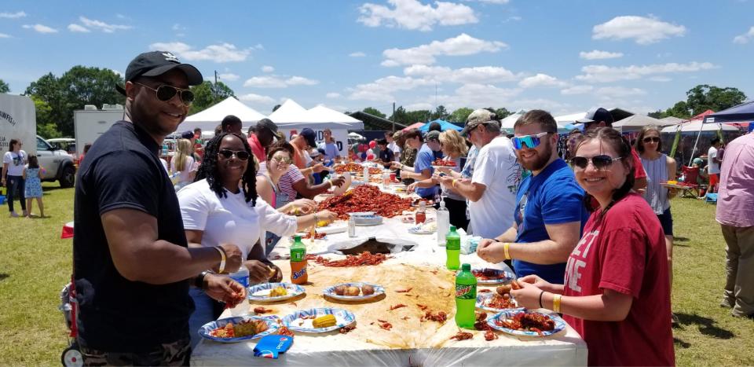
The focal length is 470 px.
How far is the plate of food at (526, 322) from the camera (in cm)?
237.5
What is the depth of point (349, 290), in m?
2.96
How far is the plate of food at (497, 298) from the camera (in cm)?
271.4
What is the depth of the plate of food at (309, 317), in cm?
249.0
